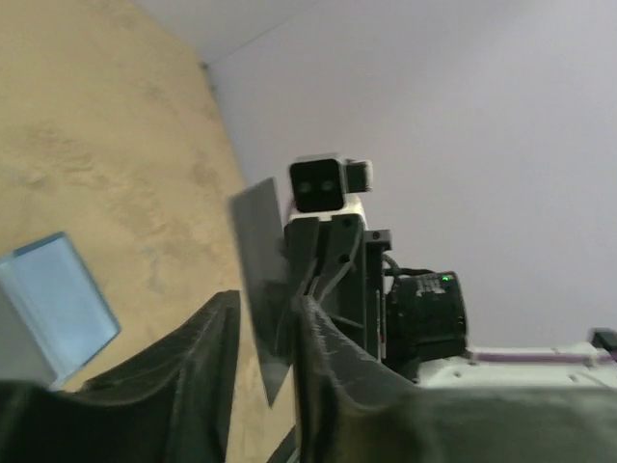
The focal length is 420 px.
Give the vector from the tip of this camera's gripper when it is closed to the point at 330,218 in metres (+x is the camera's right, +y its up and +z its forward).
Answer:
(0.032, 0.036, 0.175)

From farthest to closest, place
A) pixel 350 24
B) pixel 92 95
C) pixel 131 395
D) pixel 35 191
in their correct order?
pixel 350 24 → pixel 92 95 → pixel 35 191 → pixel 131 395

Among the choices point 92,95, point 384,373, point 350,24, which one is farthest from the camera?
point 350,24

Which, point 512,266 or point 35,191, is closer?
point 35,191

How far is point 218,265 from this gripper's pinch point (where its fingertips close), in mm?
458

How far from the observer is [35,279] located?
0.309m

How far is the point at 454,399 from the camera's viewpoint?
1.31 inches

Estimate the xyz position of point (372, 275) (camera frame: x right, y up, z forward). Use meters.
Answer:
(0.045, -0.031, 0.294)

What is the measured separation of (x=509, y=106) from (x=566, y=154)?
0.118 metres

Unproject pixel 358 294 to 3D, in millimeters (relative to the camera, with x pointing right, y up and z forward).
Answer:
(32, -42, 275)

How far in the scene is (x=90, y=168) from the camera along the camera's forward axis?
41.3 cm

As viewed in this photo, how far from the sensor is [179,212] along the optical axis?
545 millimetres

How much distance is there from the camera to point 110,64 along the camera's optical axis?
51.8cm

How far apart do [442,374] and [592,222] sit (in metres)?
0.486

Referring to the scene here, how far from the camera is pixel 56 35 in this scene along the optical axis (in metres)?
0.442

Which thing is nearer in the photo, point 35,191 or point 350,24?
point 35,191

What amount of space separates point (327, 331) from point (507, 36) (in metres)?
0.769

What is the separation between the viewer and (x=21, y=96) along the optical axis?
0.363 metres

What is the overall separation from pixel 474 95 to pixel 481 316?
377 mm

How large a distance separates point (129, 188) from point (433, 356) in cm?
36.2

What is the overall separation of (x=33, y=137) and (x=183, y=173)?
0.244 metres

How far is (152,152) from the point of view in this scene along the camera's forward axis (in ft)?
1.765

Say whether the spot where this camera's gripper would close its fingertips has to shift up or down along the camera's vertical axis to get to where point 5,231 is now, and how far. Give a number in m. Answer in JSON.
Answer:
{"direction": "up", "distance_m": 0.026}

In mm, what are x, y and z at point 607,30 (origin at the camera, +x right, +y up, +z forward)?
(463, 311, 662)

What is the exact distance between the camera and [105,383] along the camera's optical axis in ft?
0.227

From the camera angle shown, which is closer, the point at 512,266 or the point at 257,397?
the point at 257,397

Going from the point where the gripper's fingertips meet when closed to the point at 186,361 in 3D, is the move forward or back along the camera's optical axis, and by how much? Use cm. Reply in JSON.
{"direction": "back", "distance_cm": 6.4}
